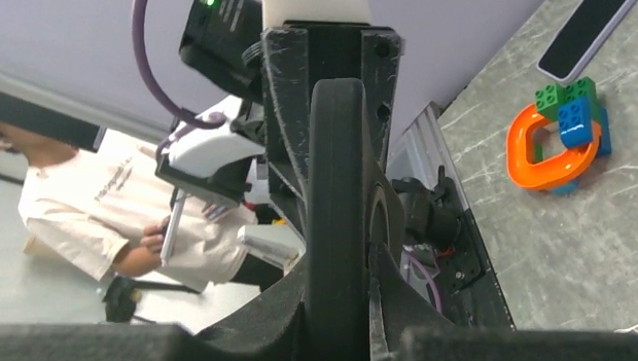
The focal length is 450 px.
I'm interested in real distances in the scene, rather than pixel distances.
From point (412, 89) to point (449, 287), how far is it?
0.393 meters

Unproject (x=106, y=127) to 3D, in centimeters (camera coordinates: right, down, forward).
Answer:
(-38.3, -9.7, 85.9)

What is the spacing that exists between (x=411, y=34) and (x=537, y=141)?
307 mm

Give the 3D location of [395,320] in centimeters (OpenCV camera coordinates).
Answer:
(1.4, 2.5, 7.9)

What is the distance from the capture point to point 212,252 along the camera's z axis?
1410 mm

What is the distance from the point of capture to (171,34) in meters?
0.767

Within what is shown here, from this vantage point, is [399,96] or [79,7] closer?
[79,7]

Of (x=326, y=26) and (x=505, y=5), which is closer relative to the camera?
(x=326, y=26)

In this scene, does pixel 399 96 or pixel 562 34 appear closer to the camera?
pixel 562 34

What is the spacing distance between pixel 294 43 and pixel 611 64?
511 mm

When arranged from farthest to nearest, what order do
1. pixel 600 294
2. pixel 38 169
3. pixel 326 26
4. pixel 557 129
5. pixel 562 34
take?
1. pixel 38 169
2. pixel 562 34
3. pixel 557 129
4. pixel 600 294
5. pixel 326 26

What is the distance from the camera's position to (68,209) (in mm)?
1288

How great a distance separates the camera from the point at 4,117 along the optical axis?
36.35 inches

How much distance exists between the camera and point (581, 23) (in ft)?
1.963

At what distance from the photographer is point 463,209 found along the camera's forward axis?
700 mm

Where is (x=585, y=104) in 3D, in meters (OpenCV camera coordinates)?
(0.317, -0.091, 0.502)

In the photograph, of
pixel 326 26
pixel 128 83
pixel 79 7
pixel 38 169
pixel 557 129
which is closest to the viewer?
pixel 326 26

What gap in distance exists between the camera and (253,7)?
1.009 ft

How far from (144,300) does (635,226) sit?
2418 millimetres

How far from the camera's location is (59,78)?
81.1 centimetres

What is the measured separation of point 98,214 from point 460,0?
1.094 meters

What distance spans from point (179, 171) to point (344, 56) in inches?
15.30

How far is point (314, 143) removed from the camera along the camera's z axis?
0.344ft
